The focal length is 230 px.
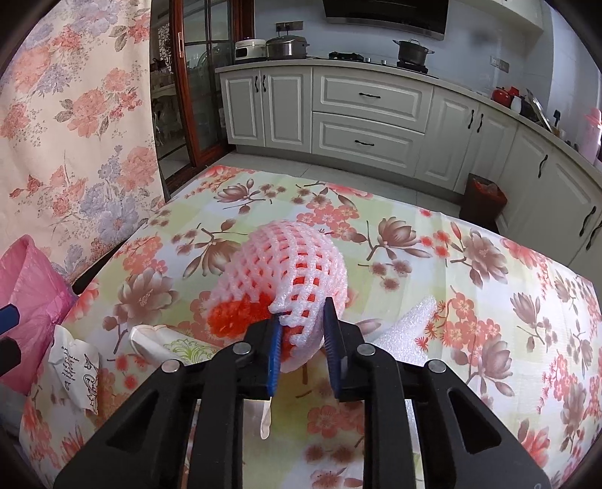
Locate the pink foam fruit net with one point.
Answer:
[297, 263]

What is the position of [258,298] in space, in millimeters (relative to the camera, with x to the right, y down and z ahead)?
(-22, 25, 113)

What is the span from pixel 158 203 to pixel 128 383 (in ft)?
1.894

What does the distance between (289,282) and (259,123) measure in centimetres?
175.8

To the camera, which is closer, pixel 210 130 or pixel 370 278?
pixel 370 278

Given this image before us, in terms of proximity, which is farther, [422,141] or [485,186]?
[422,141]

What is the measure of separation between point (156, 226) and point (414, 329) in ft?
1.016

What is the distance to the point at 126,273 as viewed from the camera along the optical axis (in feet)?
0.697

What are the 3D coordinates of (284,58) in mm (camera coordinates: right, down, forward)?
(-125, -1330, 1214)

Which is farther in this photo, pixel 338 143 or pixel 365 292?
pixel 338 143

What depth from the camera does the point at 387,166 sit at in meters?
1.402

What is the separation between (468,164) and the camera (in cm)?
112.0

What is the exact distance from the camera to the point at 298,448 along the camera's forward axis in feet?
0.364

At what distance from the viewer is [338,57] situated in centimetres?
115.4

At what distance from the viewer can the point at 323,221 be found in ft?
0.866

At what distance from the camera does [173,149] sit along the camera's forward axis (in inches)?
73.72

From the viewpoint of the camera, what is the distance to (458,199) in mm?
1315

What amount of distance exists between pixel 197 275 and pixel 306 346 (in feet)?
0.511
